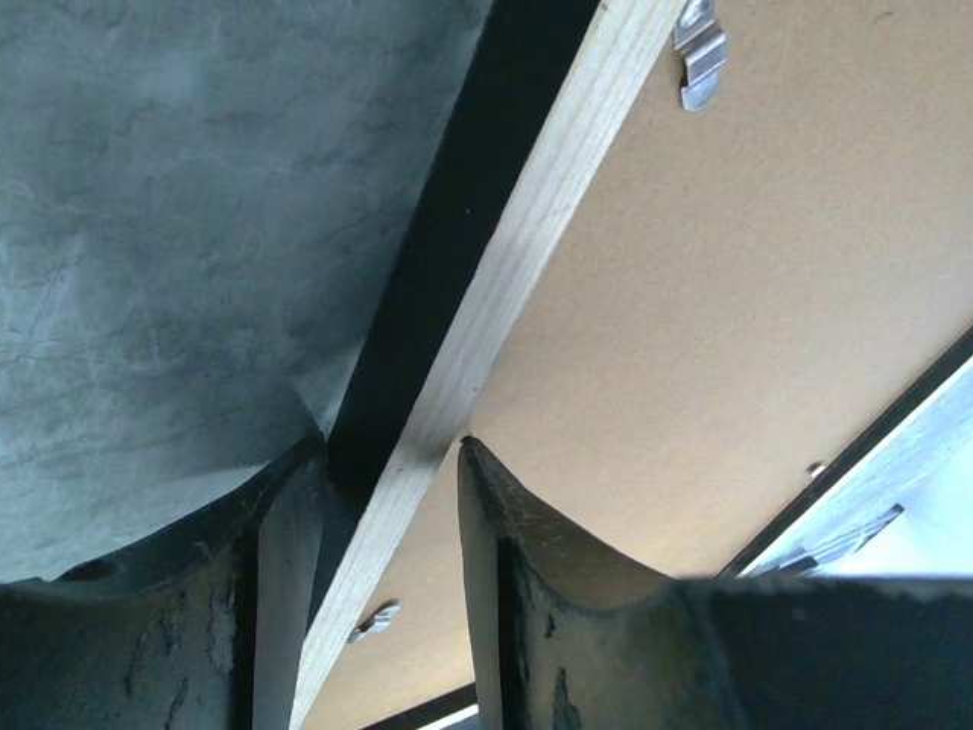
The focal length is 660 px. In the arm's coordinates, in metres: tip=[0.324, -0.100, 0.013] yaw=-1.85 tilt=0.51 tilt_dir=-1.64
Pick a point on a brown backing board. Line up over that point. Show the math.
Brown backing board: pixel (811, 221)
Where the gripper would land: (386, 446)
Gap right in the image ≈ 0.123 m
Gap up in the image ≈ 0.024 m
Image right, in the arm's axes = (cos(yaw), sin(yaw)) = (cos(-1.85), sin(-1.85)) = (-0.276, -0.961)
Image up, in the arm's axes = (-sin(yaw), cos(yaw)) = (0.961, -0.276)
Move = gap right × image right + gap up × image up = 0.123 × (-0.276, -0.961) + 0.024 × (0.961, -0.276) = (-0.011, -0.125) m
Goal = tip + move = (0.324, -0.100) + (-0.011, -0.125) = (0.313, -0.225) m
Length of the move = √((-0.011)² + (-0.125)²) = 0.125 m
Lined up before the move (within 0.02 m)? 0.125 ≥ 0.02, so no
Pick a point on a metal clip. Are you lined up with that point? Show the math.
Metal clip: pixel (698, 34)
Where the gripper would land: (386, 446)
Gap right in the image ≈ 0.058 m
Gap up in the image ≈ 0.080 m
Image right, in the arm's axes = (cos(yaw), sin(yaw)) = (cos(-1.85), sin(-1.85)) = (-0.276, -0.961)
Image up, in the arm's axes = (-sin(yaw), cos(yaw)) = (0.961, -0.276)
Move = gap right × image right + gap up × image up = 0.058 × (-0.276, -0.961) + 0.080 × (0.961, -0.276) = (0.061, -0.078) m
Goal = tip + move = (0.324, -0.100) + (0.061, -0.078) = (0.385, -0.178) m
Length of the move = √(0.061² + (-0.078)²) = 0.099 m
Lined up (within 0.02 m)? 0.099 ≥ 0.02, so no
